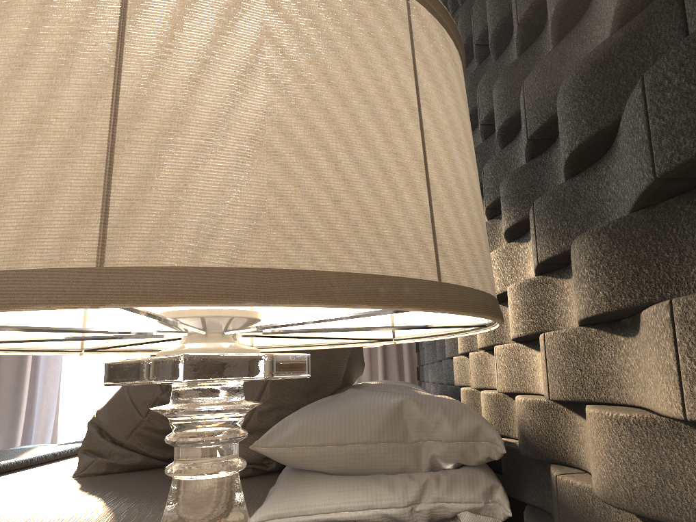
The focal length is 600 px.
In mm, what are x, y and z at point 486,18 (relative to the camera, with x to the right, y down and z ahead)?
(306, -535, 1299)

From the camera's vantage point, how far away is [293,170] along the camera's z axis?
305 millimetres

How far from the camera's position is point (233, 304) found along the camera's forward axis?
277 mm

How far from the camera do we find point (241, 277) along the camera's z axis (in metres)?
0.28

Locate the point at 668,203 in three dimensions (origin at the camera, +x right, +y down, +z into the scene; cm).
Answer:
(30, -5, 53)

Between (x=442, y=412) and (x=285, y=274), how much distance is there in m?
0.94

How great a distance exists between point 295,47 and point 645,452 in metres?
0.49

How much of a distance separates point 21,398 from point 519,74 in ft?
13.2

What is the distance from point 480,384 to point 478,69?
80cm

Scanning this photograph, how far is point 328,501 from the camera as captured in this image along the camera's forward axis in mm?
1088

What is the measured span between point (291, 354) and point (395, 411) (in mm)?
741

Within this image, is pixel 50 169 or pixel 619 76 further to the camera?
pixel 619 76

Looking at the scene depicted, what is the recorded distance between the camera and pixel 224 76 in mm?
307

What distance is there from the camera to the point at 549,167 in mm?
937

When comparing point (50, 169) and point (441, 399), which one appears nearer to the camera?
point (50, 169)

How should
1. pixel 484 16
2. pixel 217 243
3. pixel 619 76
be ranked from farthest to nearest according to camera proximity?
pixel 484 16 → pixel 619 76 → pixel 217 243

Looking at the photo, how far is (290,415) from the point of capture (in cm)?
121

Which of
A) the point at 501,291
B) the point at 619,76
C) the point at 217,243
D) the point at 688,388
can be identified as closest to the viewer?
the point at 217,243

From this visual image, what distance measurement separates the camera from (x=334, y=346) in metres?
0.70

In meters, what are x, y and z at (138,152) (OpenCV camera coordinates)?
(-0.10, -0.05, 0.29)

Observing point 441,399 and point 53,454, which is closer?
point 441,399

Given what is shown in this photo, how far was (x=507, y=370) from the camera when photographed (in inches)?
46.4

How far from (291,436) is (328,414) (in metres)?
0.08
